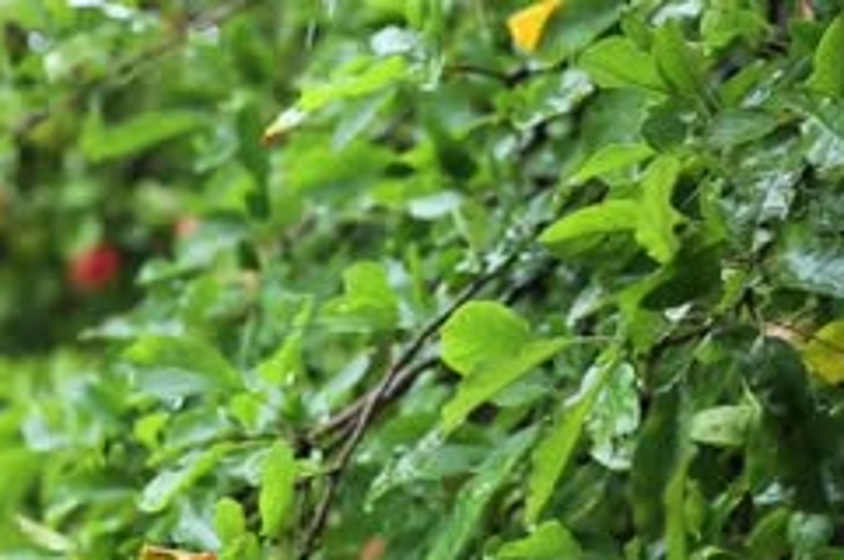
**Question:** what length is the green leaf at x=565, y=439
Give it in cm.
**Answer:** 9.1 cm

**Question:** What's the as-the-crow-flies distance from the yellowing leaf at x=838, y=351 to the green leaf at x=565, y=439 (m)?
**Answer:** 0.137 m

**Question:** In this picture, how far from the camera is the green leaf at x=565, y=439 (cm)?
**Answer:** 158.7 cm

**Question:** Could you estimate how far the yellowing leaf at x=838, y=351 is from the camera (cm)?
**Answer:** 155.9 cm

